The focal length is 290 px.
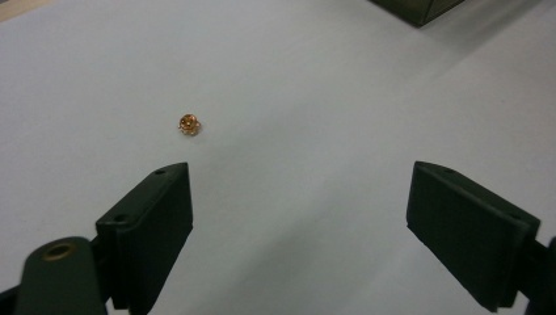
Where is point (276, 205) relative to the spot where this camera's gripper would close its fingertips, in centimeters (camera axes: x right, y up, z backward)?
(-1.1, -1.9, -4.7)

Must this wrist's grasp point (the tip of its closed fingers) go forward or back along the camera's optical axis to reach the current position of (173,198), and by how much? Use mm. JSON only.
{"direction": "back", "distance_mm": 31}

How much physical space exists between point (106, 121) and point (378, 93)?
0.192m

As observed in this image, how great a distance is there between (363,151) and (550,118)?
0.386ft

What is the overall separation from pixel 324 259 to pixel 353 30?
0.181 meters

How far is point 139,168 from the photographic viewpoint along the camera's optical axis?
0.179 meters

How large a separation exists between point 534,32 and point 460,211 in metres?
0.227

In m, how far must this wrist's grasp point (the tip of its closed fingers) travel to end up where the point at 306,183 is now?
0.053

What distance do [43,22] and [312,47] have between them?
0.851 ft

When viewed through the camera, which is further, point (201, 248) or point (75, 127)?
point (75, 127)

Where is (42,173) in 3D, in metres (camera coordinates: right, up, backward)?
(-0.152, -0.010, -0.183)

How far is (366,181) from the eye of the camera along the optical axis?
163 millimetres

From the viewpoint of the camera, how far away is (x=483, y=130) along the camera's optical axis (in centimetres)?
17.4

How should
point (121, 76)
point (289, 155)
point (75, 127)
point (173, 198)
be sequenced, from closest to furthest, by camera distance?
point (173, 198), point (289, 155), point (75, 127), point (121, 76)

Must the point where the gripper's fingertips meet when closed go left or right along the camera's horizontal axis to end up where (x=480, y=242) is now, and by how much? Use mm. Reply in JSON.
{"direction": "right", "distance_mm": 42}

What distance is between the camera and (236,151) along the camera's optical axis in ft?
0.591

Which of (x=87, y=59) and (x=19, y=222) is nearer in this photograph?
(x=19, y=222)

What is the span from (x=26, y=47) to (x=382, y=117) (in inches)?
12.14

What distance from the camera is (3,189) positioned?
7.03 inches

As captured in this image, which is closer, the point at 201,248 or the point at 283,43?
the point at 201,248

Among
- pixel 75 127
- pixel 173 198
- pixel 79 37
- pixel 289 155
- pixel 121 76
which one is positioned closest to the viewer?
pixel 173 198

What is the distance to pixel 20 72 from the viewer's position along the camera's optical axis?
9.29 inches

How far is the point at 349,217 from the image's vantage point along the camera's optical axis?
0.503 feet

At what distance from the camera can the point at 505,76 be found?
7.65 inches

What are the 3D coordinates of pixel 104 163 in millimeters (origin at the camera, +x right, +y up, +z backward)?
(-113, -4, -183)

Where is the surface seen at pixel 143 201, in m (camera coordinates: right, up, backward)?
(-0.034, -0.011, -0.071)

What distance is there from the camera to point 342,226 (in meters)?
0.151
